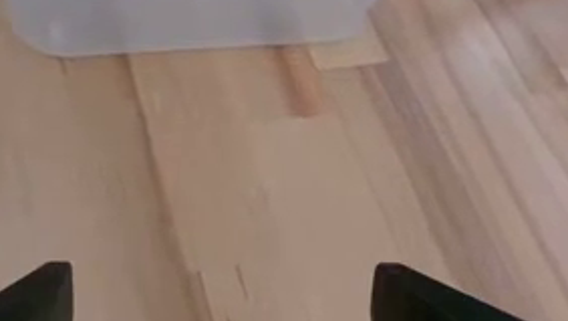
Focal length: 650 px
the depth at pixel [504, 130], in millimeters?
349 mm.
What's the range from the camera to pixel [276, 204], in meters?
0.287 m.
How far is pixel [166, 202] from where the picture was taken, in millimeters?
272 mm.
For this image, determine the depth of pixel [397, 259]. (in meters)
0.290 m.
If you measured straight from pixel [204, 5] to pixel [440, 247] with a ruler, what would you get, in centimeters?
14.8 cm.
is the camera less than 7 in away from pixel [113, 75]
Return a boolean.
False
